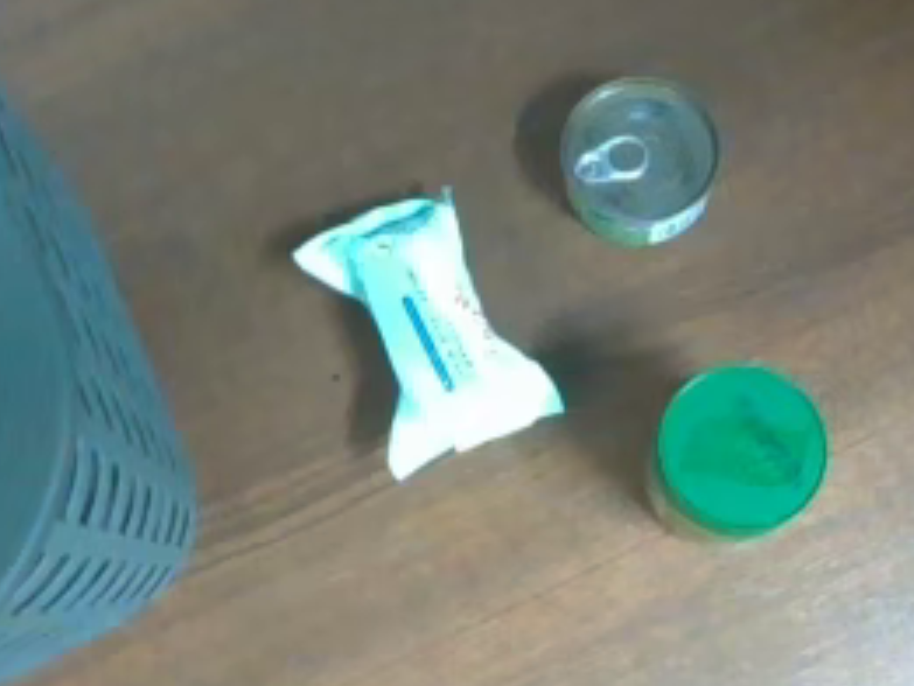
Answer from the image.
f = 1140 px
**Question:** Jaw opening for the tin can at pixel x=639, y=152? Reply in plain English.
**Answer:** Side to side, the width of the tin can at pixel x=639, y=152 is about 7.3 centimeters.

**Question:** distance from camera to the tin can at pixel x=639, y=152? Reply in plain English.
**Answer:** The distance between the lens and the tin can at pixel x=639, y=152 is 54.1 centimeters.

